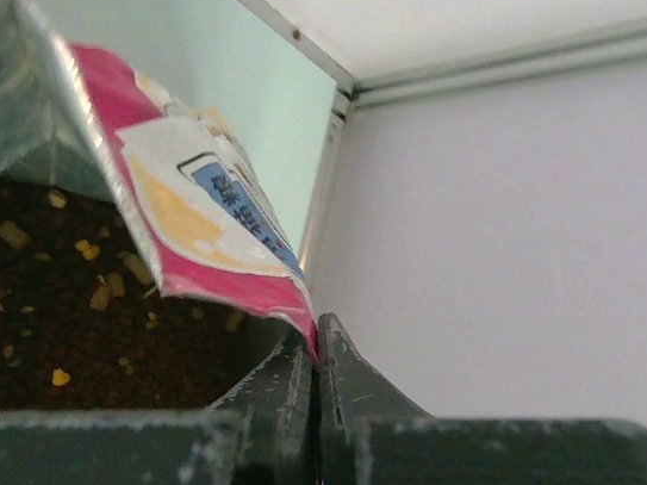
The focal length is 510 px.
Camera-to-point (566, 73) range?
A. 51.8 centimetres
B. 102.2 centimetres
A
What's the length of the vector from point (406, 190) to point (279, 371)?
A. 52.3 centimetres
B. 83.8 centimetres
A
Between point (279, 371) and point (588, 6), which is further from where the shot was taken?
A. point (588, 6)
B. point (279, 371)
A
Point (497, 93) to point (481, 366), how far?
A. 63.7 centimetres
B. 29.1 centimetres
B
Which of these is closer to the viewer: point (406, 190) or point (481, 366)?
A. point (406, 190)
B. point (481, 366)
B
